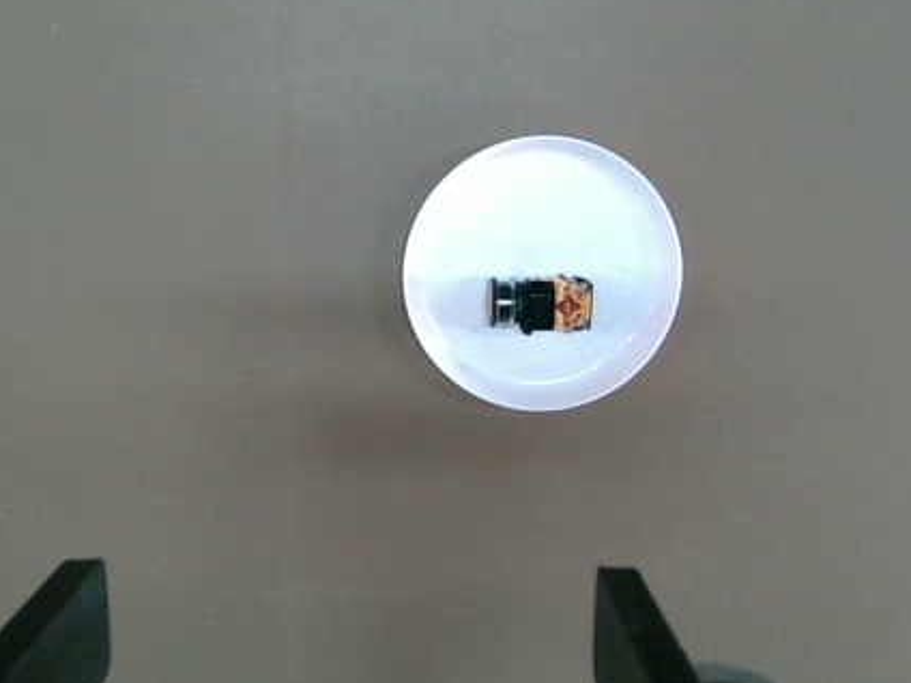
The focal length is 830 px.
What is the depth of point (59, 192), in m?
0.56
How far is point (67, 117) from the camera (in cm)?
55.7
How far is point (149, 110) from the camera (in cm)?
55.6
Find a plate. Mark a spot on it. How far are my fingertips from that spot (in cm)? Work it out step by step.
Where the fingertips would meet: pixel (358, 587), depth ≈ 16.4 cm
Plate: pixel (544, 205), depth ≈ 55.9 cm
Forward = object depth − fingertip depth = 55.9 − 16.4 = 39.5 cm
Right of the fingertips ≈ 9.9 cm
Down from the fingertips ≈ -11.3 cm
Distance = √(forward² + right² + down²) = √(39.5² + 9.9² + (-11.3)²) = 42.3 cm
